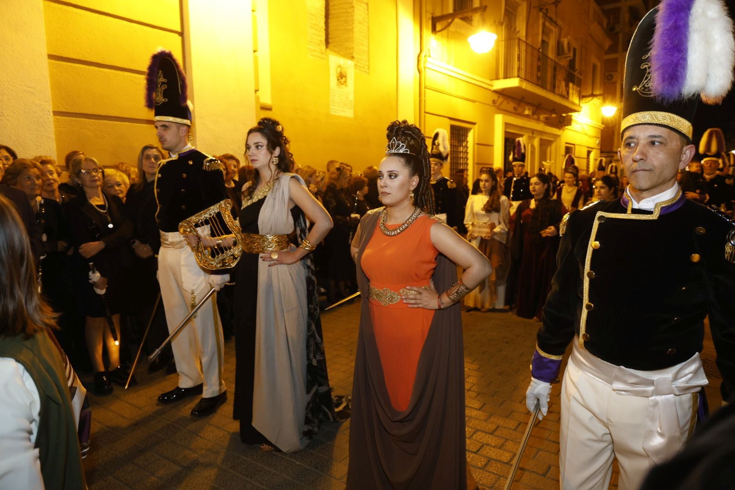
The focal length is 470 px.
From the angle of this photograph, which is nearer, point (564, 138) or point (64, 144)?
point (64, 144)

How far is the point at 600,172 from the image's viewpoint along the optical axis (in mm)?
15266

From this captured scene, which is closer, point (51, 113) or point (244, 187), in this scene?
point (244, 187)

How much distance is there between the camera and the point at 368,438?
8.52 feet

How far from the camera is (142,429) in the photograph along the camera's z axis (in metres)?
3.60

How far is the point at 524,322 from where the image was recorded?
6.49 m

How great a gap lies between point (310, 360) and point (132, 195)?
2911mm

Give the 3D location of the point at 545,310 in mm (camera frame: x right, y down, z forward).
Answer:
(818, 300, 2170)

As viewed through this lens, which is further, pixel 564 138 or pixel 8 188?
pixel 564 138

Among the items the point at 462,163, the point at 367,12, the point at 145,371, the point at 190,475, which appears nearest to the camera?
the point at 190,475

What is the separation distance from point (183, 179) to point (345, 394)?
2.29 meters

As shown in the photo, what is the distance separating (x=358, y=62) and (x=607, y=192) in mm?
6196

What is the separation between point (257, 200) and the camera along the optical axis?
333 centimetres

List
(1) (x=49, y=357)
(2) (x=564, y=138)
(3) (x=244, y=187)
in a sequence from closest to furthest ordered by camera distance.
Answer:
1. (1) (x=49, y=357)
2. (3) (x=244, y=187)
3. (2) (x=564, y=138)

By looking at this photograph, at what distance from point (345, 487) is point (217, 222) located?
223 cm

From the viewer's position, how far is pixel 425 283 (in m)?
2.59

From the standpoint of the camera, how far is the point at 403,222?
2.62 metres

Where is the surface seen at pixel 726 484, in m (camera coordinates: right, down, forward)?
(0.44, 0.29, 0.57)

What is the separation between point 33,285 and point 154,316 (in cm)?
330

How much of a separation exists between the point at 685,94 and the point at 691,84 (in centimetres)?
4

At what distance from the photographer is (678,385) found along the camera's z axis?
5.79 ft

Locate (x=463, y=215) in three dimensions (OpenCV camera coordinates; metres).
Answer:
(1.47, -0.45, 7.26)

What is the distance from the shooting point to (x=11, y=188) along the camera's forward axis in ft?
11.7
